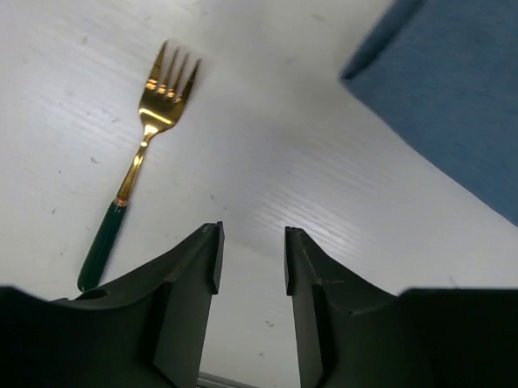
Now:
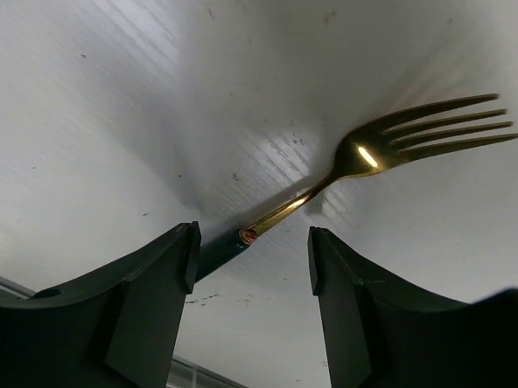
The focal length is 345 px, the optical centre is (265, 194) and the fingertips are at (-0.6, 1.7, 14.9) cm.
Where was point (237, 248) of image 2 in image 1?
[118, 213]
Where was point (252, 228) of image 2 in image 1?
[118, 192]
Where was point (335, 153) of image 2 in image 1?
[139, 116]
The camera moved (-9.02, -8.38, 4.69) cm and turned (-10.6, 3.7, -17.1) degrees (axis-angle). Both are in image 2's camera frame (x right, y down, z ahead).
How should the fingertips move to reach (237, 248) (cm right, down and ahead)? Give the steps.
In image 1: (118, 213)
Lens distortion: small
With the camera's turn undone = (118, 213) rotated by (10.6, -3.7, 17.1) degrees = (99, 99)
Parallax in y = 99 - 248 = -149 px
Pixels from centre = 99 - 194 = -95 px
Depth = (focal length × move down - pixels from centre × move ahead) / parallax = (345 × (-8.38) - (-95) × 4.69) / (-149) = (-2891.1 - (-445.55)) / (-149) = -2445.55 / (-149) = 16.4 cm
Right of the camera = (x - centre x) × depth / focal length = (237 - 265) × 16.4 / 345 = -1.3 cm
Down from the camera = (y - centre y) × depth / focal length = (248 - 194) × 16.4 / 345 = 2.6 cm
Offset = (right, down, depth) - fingertips = (-1.3, 2.6, 16.4) - (-0.6, 1.7, 14.9) = (-0.7, 0.9, 1.5) cm
Between the fingers? maybe
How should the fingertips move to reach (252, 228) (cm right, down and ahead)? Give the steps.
In image 1: (118, 192)
Lens distortion: small
With the camera's turn undone = (118, 192) rotated by (10.6, -3.7, 17.1) degrees = (104, 77)
Parallax in y = 77 - 228 = -151 px
Pixels from centre = 77 - 194 = -117 px
Depth = (focal length × move down - pixels from centre × move ahead) / parallax = (345 × (-8.38) - (-117) × 4.69) / (-151) = (-2891.1 - (-548.73)) / (-151) = -2342.37 / (-151) = 15.5 cm
Right of the camera = (x - centre x) × depth / focal length = (252 - 265) × 15.5 / 345 = -0.6 cm
Down from the camera = (y - centre y) × depth / focal length = (228 - 194) × 15.5 / 345 = 1.5 cm
Offset = (right, down, depth) - fingertips = (-0.6, 1.5, 15.5) - (-0.6, 1.7, 14.9) = (0.0, -0.2, 0.6) cm
Between the fingers? yes
